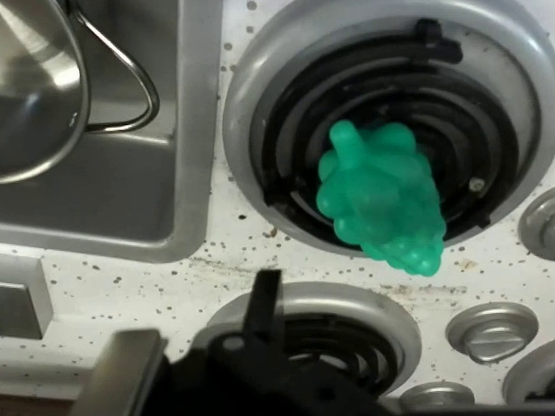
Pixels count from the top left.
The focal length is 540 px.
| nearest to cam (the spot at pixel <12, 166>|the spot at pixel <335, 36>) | The spot at pixel <335, 36>. |
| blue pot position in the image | Not found. |
